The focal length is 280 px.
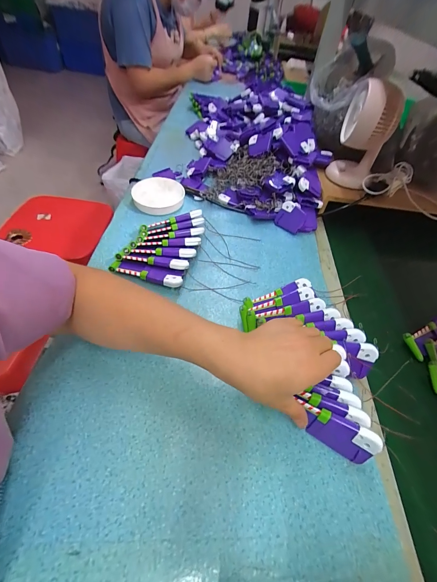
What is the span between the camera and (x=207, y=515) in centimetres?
27.3

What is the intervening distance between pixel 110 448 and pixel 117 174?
3.985ft

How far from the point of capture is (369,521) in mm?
280

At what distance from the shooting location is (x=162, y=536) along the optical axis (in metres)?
0.260

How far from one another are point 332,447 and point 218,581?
0.167 metres

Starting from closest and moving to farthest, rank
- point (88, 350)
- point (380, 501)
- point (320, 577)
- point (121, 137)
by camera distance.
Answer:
point (320, 577)
point (380, 501)
point (88, 350)
point (121, 137)

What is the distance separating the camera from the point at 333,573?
25.3 cm

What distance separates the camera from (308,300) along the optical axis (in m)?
0.413

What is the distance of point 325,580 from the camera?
24.9 centimetres

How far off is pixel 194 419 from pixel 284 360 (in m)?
0.142

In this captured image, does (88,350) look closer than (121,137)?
Yes

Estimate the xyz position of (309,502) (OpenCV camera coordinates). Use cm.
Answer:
(9.4, 21.9, 28.6)

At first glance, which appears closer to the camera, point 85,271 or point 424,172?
point 85,271

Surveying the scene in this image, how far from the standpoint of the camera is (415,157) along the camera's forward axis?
2.021 ft

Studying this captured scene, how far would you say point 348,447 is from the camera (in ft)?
0.988

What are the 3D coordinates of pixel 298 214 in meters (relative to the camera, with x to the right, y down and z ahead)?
(0.163, -0.156, 0.564)

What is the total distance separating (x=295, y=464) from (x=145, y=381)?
20.0cm

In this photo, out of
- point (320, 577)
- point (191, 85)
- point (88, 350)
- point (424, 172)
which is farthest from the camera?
point (191, 85)

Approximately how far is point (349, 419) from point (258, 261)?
297 mm

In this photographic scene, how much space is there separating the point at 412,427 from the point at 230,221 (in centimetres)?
45.7

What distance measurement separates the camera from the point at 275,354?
26.5 centimetres

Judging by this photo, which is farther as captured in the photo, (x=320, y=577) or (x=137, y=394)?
(x=137, y=394)

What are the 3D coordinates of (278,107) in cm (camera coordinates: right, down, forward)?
(15.7, -47.7, 72.0)
